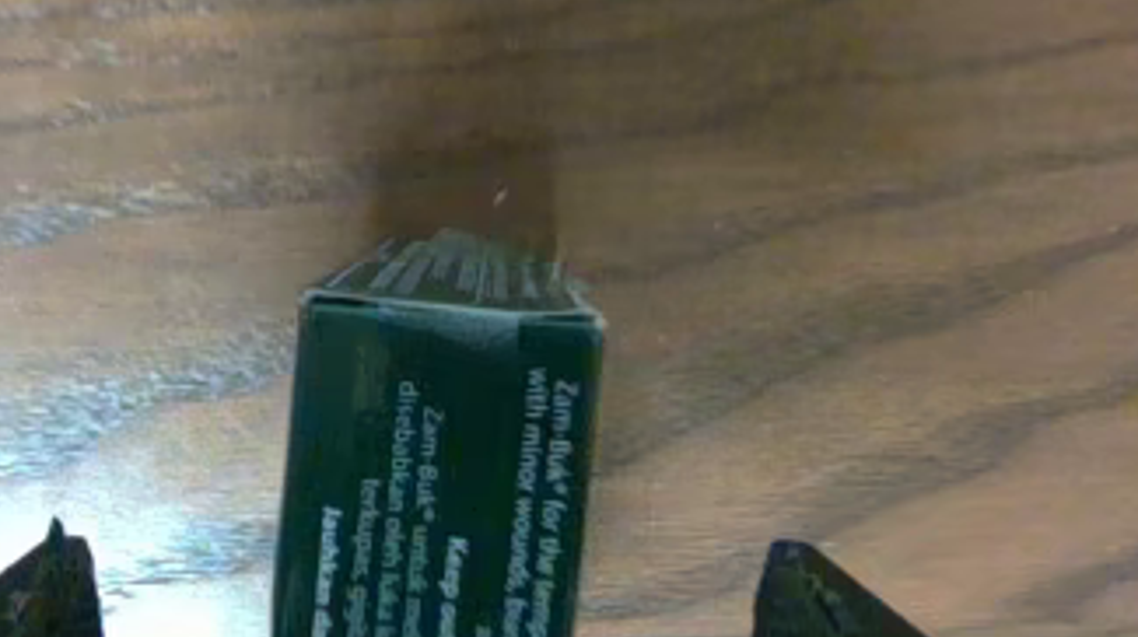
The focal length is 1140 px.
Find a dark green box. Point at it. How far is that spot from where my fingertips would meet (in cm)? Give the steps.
Where the fingertips would meet: at (421, 632), depth: about 9.5 cm
Dark green box: at (453, 330), depth: about 8.6 cm
Forward = object depth - fingertip depth = 8.6 - 9.5 = -0.9 cm
Right of the fingertips: about 0.2 cm
Down from the fingertips: about -2.6 cm
Total distance = sqrt(forward^2 + right^2 + down^2) = sqrt((-0.9)^2 + 0.2^2 + (-2.6)^2) = 2.8 cm
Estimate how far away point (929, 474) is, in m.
0.153
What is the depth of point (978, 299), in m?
0.153
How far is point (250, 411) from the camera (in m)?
0.152
